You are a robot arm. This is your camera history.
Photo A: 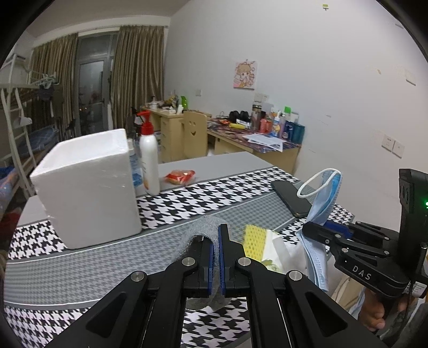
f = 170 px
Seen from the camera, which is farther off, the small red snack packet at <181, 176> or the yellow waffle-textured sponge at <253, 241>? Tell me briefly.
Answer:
The small red snack packet, it's more distant.
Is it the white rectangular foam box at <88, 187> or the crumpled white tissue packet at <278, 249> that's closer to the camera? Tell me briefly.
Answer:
The closer one is the white rectangular foam box.
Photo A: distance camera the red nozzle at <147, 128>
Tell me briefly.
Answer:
It's about 31.8 cm away.
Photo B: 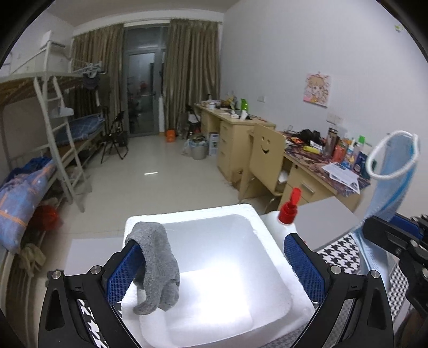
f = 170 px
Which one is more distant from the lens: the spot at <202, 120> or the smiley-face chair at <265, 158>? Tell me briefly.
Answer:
It would be the spot at <202, 120>.
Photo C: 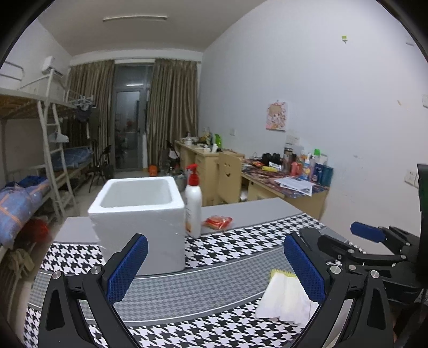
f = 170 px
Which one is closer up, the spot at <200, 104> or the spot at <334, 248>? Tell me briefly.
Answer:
Pretty sure it's the spot at <334, 248>.
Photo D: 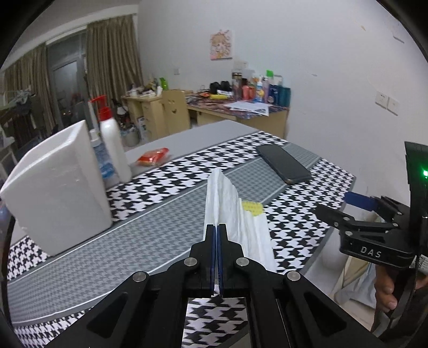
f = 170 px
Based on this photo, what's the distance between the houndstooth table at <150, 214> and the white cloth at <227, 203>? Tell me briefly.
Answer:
I get 16.5 cm.
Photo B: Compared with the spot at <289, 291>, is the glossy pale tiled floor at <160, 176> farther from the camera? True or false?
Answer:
true
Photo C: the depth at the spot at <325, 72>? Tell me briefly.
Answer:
Estimated at 89.0 cm.
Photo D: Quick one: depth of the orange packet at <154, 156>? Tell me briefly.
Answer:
That's 37.6 cm.
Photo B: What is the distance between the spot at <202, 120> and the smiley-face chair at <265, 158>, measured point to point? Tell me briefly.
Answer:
Approximately 191.0 cm.
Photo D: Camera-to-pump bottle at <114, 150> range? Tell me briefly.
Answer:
That's 28.2 cm.
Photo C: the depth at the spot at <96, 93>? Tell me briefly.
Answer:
Roughly 248.5 cm from the viewpoint.
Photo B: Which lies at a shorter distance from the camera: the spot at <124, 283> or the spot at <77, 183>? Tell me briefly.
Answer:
Going with the spot at <124, 283>.
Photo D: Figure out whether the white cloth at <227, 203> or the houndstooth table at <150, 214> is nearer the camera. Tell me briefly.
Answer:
It's the white cloth.
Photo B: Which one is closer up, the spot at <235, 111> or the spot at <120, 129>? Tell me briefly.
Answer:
Looks like the spot at <235, 111>.
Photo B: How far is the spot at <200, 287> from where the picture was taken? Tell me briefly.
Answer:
24.2 cm or so.
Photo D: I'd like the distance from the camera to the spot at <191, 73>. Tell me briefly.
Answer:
162.3 cm.
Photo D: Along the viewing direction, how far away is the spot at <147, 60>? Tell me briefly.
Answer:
About 229.0 cm from the camera.
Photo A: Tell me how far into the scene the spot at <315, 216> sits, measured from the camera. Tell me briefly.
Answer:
Depth: 16.5 cm.
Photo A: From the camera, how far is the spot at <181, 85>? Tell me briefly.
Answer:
About 246.6 cm.
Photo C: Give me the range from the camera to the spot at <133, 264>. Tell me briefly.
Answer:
About 8.2 cm.
